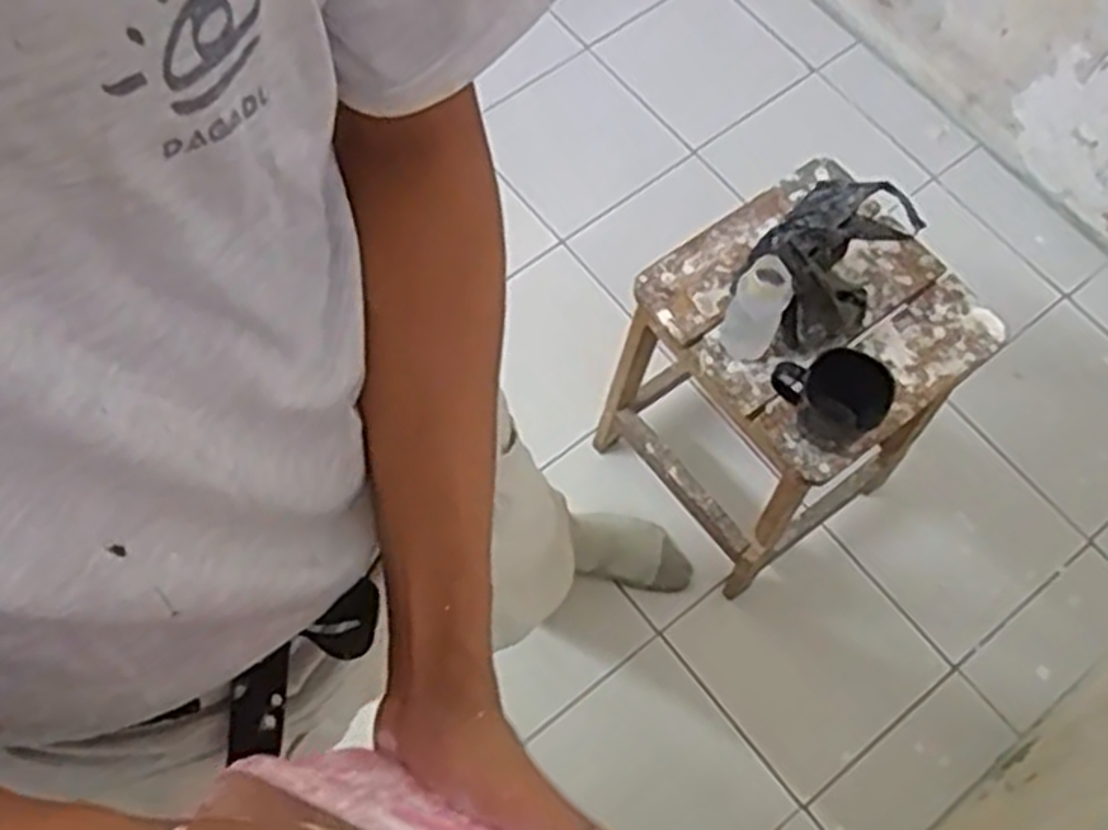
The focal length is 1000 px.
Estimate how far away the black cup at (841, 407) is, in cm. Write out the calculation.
Edges: (786, 360), (842, 452)
Real size ≈ 10.7 cm
Size in pixels = √((842 - 786)² + (452 - 360)²) = 108 px
Depth = focal length · real size / size in pixels = 1000 · 10.7 / 108 = 99.1 cm
